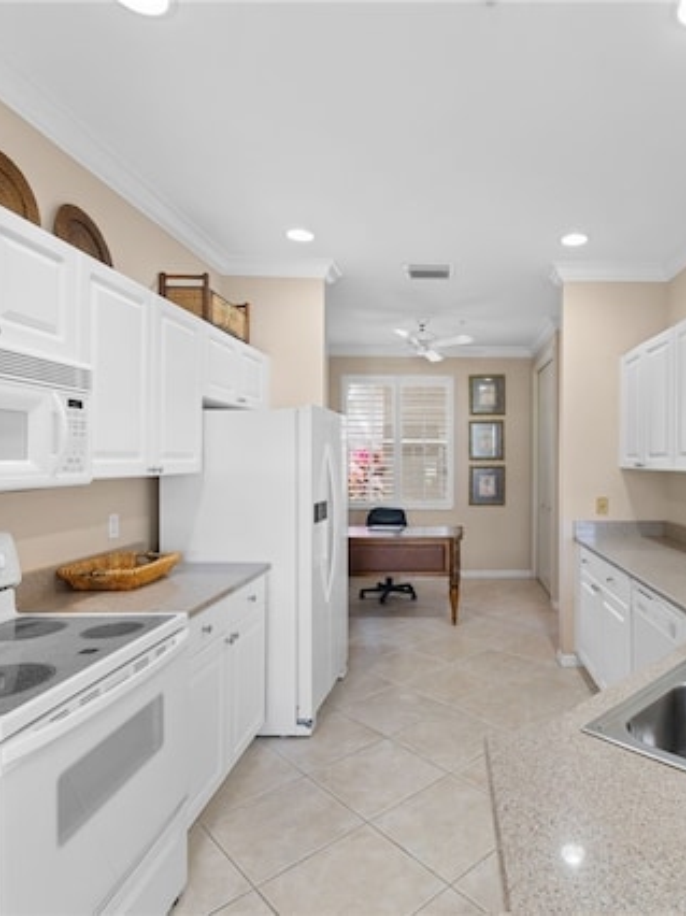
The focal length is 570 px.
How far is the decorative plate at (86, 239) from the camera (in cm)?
240.7
